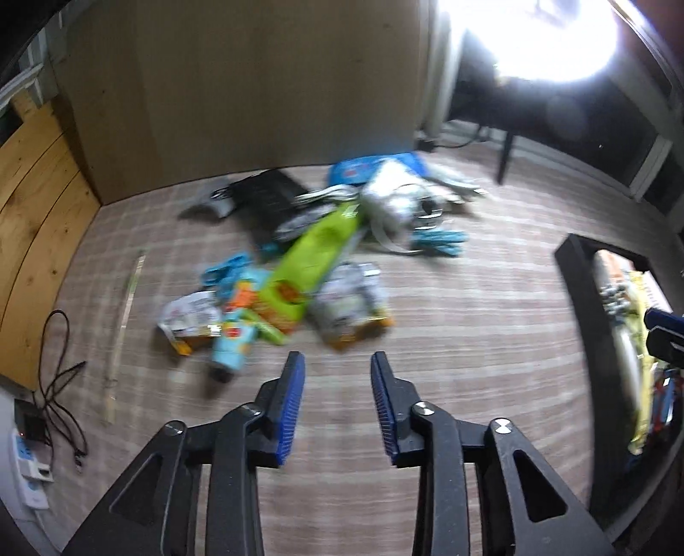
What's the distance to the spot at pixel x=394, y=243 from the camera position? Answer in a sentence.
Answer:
The spot at pixel x=394, y=243 sits 26.7 centimeters from the camera.
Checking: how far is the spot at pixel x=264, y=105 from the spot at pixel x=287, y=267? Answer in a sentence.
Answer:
The direct distance between the spot at pixel x=264, y=105 and the spot at pixel x=287, y=267 works out to 22.4 centimeters.
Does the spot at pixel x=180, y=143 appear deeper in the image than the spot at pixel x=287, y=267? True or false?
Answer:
True
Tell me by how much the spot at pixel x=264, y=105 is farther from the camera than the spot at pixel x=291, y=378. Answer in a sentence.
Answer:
Along the optical axis, the spot at pixel x=264, y=105 is offset behind the spot at pixel x=291, y=378 by 16.3 centimeters.
